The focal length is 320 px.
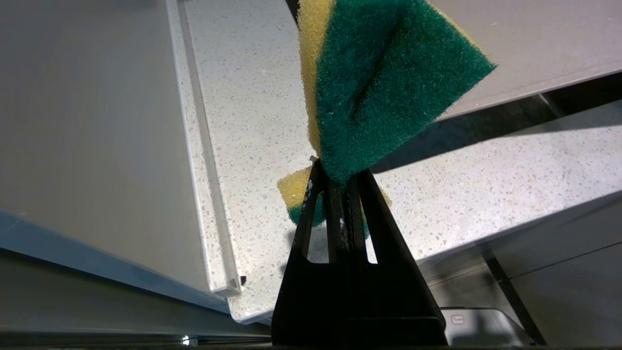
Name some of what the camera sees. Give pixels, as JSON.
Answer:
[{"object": "yellow-and-green sponge", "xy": [388, 82]}]

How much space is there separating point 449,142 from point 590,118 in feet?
0.571

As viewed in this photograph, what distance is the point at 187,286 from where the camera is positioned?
239 millimetres

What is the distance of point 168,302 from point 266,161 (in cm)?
18.0

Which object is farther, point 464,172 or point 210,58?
point 210,58

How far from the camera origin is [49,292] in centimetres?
14.8

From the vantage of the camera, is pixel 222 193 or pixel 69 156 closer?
pixel 69 156

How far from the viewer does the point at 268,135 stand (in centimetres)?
38.2

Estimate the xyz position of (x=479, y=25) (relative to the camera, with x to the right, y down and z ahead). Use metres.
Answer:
(0.158, -0.145, 0.293)

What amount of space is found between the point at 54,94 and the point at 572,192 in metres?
0.449

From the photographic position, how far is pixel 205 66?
1.465 feet

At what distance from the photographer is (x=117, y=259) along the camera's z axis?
17.1 cm

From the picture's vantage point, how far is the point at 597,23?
28.3 cm

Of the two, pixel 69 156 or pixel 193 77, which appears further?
pixel 193 77

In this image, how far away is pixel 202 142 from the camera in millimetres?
336

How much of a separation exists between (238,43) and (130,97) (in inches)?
10.48

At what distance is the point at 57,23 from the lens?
0.605ft

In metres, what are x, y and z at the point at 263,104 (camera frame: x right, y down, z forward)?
(-0.061, -0.097, 0.407)
